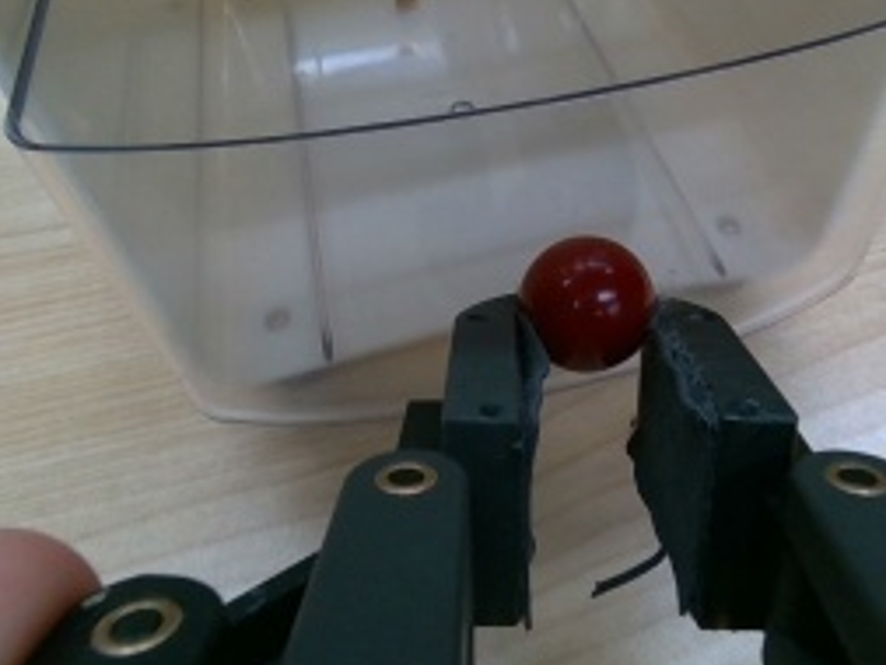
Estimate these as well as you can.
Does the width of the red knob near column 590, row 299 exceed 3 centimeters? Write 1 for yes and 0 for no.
0
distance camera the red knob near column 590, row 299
105 millimeters
